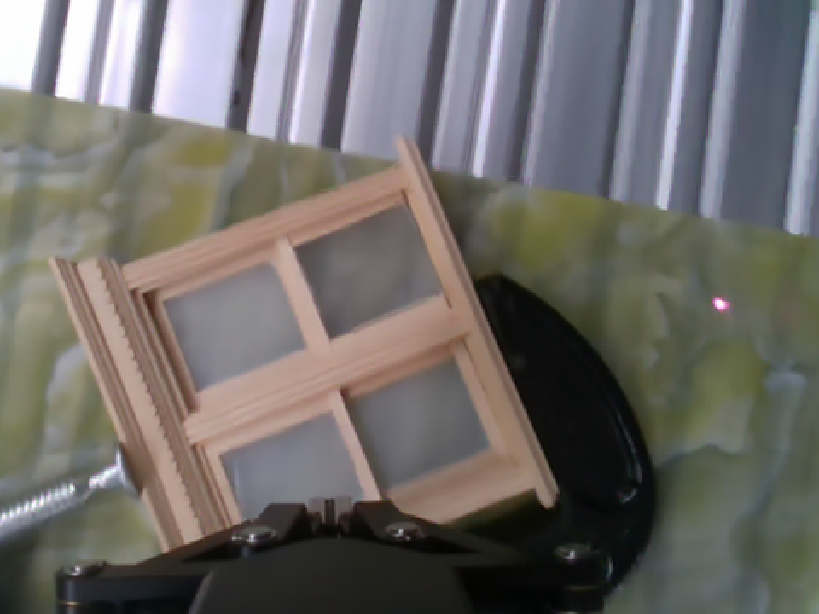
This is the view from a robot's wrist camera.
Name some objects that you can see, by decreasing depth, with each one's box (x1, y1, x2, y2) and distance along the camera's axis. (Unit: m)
black plastic object: [476, 275, 657, 587]; 0.302 m
wooden miniature window: [53, 142, 555, 547]; 0.301 m

